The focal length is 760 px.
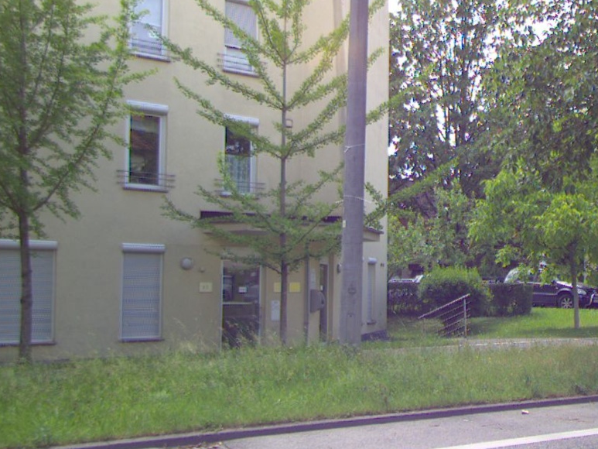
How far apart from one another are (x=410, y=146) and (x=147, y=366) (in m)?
33.5

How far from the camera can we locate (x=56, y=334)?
17.0 meters

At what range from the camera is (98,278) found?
17.4 meters

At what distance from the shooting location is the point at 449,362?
32.5ft

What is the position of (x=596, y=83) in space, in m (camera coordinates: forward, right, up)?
(11.21, 4.57, 2.08)

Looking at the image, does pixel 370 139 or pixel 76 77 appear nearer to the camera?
pixel 76 77

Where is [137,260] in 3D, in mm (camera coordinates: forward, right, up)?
(17923, -3536, -798)

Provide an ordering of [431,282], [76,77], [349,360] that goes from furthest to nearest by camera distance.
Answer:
[431,282] → [76,77] → [349,360]

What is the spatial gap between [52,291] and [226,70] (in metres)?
6.29

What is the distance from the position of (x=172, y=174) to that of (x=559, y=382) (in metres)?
11.1

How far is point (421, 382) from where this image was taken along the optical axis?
365 inches

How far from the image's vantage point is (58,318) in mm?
16999

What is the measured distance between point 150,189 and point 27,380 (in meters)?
9.07

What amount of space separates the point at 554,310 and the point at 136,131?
14.4m

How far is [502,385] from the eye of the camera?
9.34 meters

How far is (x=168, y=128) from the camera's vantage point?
59.8 ft

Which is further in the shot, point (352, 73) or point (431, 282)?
point (431, 282)

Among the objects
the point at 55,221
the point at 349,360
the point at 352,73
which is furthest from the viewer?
the point at 55,221

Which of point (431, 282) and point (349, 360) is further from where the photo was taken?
point (431, 282)

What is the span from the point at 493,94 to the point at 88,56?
8.26 m

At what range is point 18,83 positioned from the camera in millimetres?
14004

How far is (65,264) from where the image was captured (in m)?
17.1

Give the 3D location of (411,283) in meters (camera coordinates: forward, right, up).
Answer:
(30.62, 4.62, -2.30)
